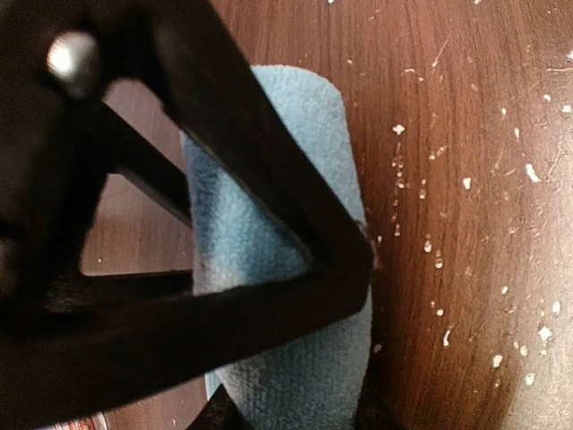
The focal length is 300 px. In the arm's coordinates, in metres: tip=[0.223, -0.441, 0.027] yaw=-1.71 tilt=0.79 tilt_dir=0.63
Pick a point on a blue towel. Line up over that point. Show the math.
Blue towel: at (303, 384)
Where the gripper would land: (320, 367)
Gap right in the picture ~ 0.020 m (measured in the arm's xy plane; from this camera angle, the point appears left of the landing spot)
Gap up in the picture ~ 0.014 m (measured in the arm's xy plane; from this camera angle, the point appears below the landing spot)
Picture right, in the arm's axes = (cos(yaw), sin(yaw)) = (cos(-1.71), sin(-1.71)) = (-0.139, -0.990)
Picture up, in the arm's axes = (-sin(yaw), cos(yaw)) = (0.990, -0.139)
Move = gap right * picture right + gap up * picture up = 0.020 * (-0.139, -0.990) + 0.014 * (0.990, -0.139) = (0.011, -0.022) m
Goal = tip + move = (0.223, -0.441) + (0.011, -0.022) = (0.234, -0.463) m
Length of the move = sqrt(0.011**2 + (-0.022)**2) = 0.025 m
Lined up before the move (within 0.02 m)? 0.025 >= 0.02, so no
